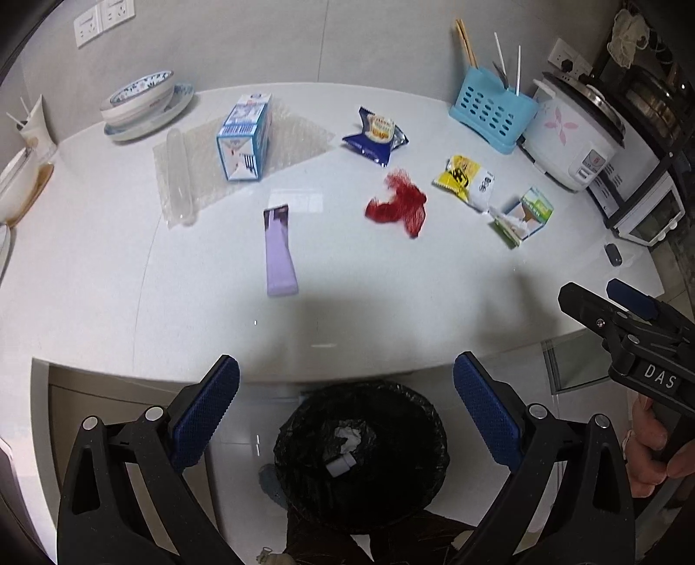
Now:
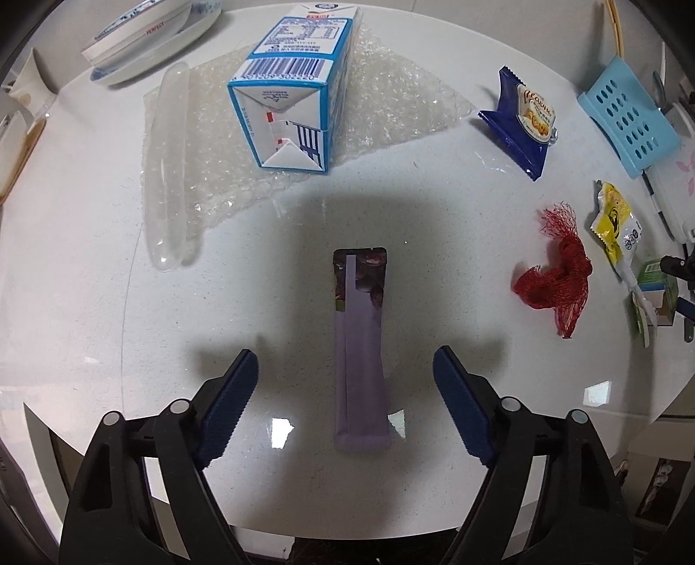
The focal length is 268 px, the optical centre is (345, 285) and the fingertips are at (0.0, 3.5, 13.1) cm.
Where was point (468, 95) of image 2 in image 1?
[340, 131]
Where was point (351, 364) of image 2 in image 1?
[273, 253]
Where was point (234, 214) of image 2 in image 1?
[215, 202]
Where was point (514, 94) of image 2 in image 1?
[367, 121]
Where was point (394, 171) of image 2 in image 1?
[294, 176]
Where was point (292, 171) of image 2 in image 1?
[243, 180]
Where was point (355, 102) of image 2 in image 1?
[274, 146]
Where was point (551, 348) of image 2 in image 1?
[402, 243]
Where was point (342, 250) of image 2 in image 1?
[268, 209]
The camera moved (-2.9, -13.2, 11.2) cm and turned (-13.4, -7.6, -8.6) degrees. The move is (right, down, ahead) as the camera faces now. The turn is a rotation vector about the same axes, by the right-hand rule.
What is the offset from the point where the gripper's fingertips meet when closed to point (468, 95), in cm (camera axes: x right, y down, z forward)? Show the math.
Same point in image 1: (340, 131)
Lens distortion: too large to triangulate
Estimated depth ≈ 17.5 cm
Right of the camera ≈ 11.0 cm
Down from the camera ≈ -16.9 cm
Offset = (right, down, depth) - fingertips = (11.0, -16.9, 17.5) - (0.0, 3.5, 13.1) = (11.0, -20.4, 4.4) cm
Would closing now pinch that exact spot? no
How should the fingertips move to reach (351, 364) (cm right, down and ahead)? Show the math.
Same point in image 1: (273, 253)
Lens distortion: small
Without the rotation = (273, 253) rotated by (13.4, 7.6, 8.6) degrees = (317, 180)
Disparity in y = 180 - 364 = -184 px
Pixels from centre = 180 - 285 = -105 px
Depth = (focal length · move down - pixels from centre · move ahead) / disparity = (268 · (-13.2) - (-105) · 11.2) / (-184) = (-3537.6 - (-1176)) / (-184) = -2361.6 / (-184) = 12.8 cm
Right of the camera = (x - centre x) · depth / focal length = (351 - 345) · 12.8 / 268 = 0.3 cm
Down from the camera = (y - centre y) · depth / focal length = (364 - 285) · 12.8 / 268 = 3.8 cm
Offset = (right, down, depth) - fingertips = (0.3, 3.8, 12.8) - (0.0, 3.5, 13.1) = (0.3, 0.3, -0.3) cm
Would closing now pinch that exact spot? yes
